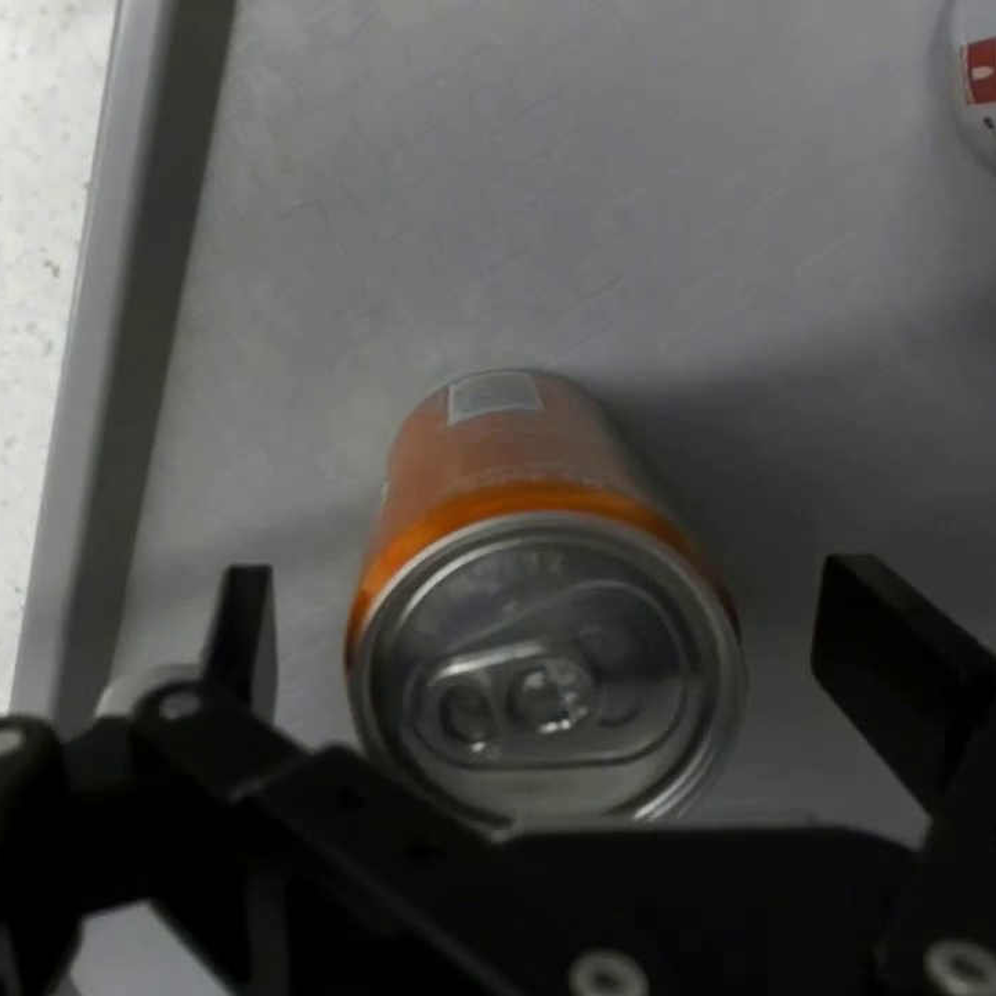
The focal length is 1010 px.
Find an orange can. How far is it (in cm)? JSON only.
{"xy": [547, 672], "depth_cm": 14.4}
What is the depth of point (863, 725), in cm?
14.7
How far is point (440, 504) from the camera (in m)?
0.15
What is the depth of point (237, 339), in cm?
23.8
